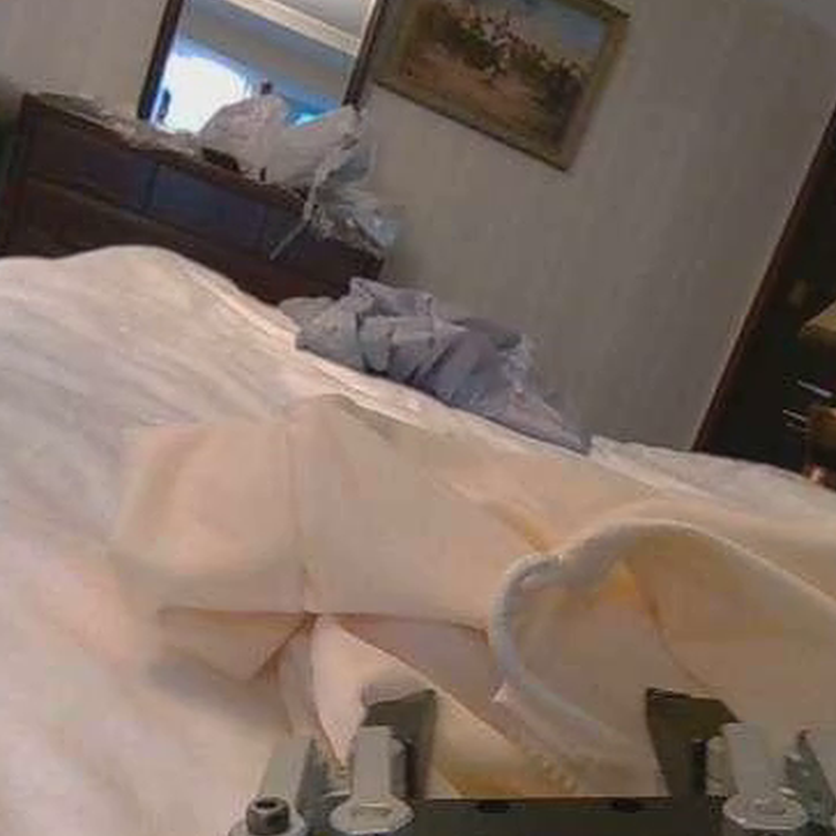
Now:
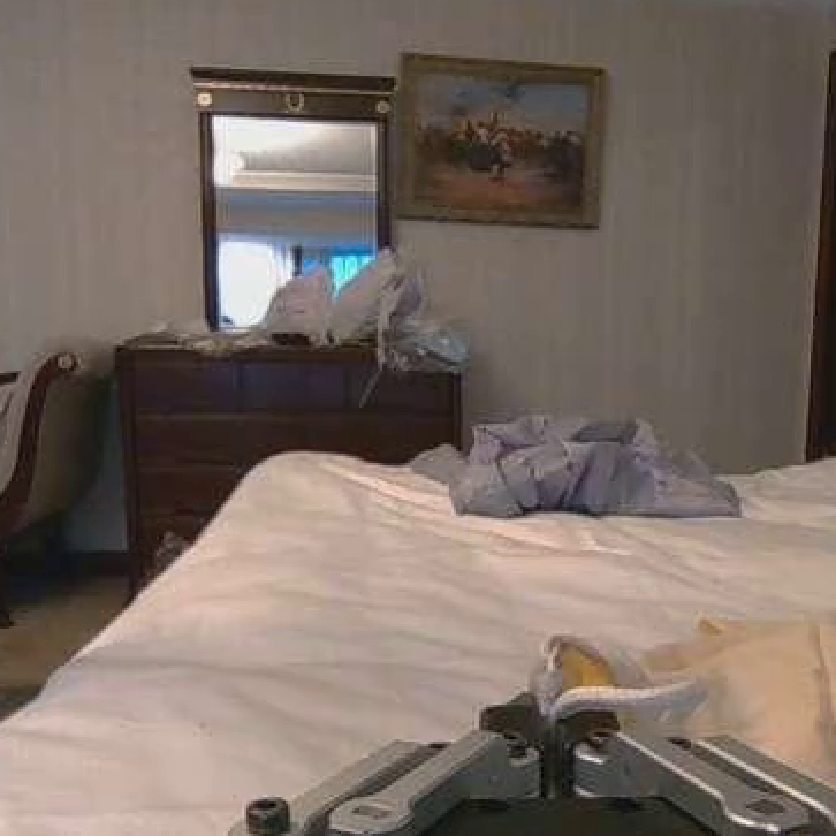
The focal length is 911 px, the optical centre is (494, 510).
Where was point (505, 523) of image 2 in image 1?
[338, 369]
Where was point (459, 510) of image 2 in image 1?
[299, 345]
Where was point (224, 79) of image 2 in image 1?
out of view
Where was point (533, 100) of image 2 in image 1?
[549, 17]
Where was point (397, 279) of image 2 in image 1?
[350, 140]
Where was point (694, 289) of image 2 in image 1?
[638, 266]
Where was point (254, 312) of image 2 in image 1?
[194, 125]
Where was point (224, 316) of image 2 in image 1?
[158, 114]
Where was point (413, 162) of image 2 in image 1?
[409, 30]
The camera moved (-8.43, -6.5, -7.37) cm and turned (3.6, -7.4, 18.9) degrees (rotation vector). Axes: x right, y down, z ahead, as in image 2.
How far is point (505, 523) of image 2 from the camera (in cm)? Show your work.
Same point in image 1: (338, 369)
Lens distortion: small
Without the rotation = (338, 369) rotated by (-3.6, 7.4, -18.9) degrees = (429, 466)
Parallax in x = 429 - 505 = -76 px
Pixels from centre = 429 - 494 = -65 px
Depth = (focal length * move right - pixels from centre * move ahead) / parallax = (911 * (-8.43) - (-65) * (-7.37)) / (-76) = (-7679.73 - 479.05) / (-76) = -8158.78 / (-76) = 107.4 cm
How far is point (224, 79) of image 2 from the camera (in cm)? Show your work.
Same point in image 1: out of view, so can't triangulate
Estimated depth ~ 319.7 cm
